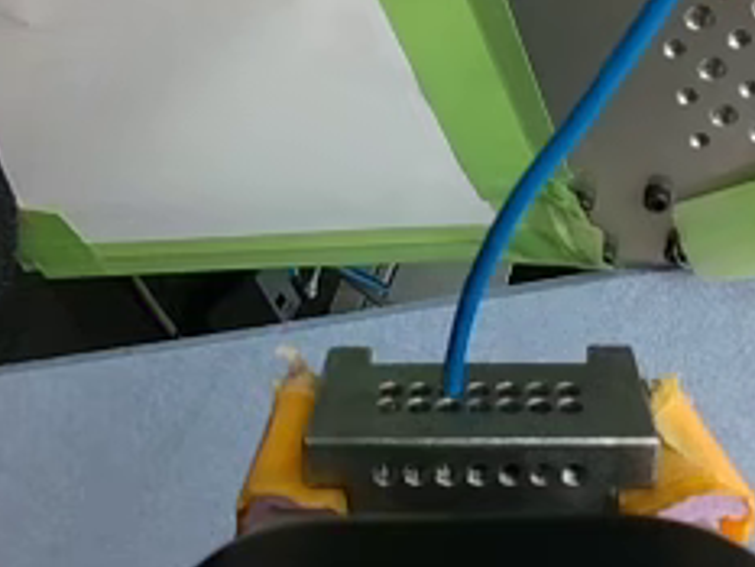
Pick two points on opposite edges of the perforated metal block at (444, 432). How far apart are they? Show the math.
Real span ≈ 4.0 cm
Edge pixels: (308, 434), (652, 429)
Apparent span = √((652 − 308)² + (434 − 429)²) = 344 px
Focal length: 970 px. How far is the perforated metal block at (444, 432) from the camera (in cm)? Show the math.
Depth = focal length × real span ÷ apparent span = 970 × 4.0 ÷ 344 = 11.3 cm
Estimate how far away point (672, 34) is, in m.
0.307
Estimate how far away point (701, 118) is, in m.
0.331
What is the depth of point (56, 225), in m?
0.513
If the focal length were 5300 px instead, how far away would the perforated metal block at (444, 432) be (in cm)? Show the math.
Depth = focal length × real span ÷ apparent span = 5300 × 4.0 ÷ 344 = 61.6 cm
